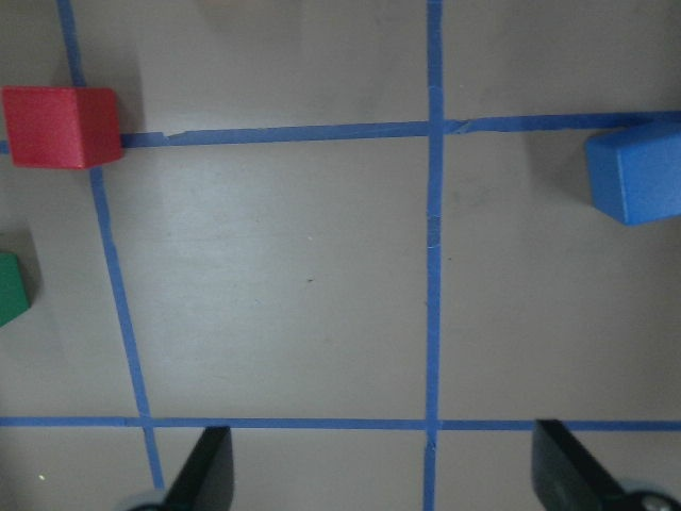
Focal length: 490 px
Input: A scan reads the image's pixels row by row starting from the bottom. Which does it reach first, the red block near (60, 127) or the green block near (13, 295)?
Output: the green block
Input: Viewing this photo the right way up, on which side of the blue block near (634, 162) does the green block near (13, 295) appear: right or left?
Output: left
Input: To put a marker next to the blue block near (634, 162) on the side nearest the red block near (60, 127), should it go on the left or right of the blue block near (634, 162) in the photo?
Output: left
Input: If the camera pans steadily, which direction, right or left, makes the green block near (13, 295) drop out of view soonest?
Output: right
Input: If the items were listed from top to bottom as they appear in the image, would the red block near (60, 127) come before the green block near (13, 295)?
Output: yes
Input: In a selfie-style mirrored version of this photo, is the red block near (60, 127) on the right side?
Output: yes
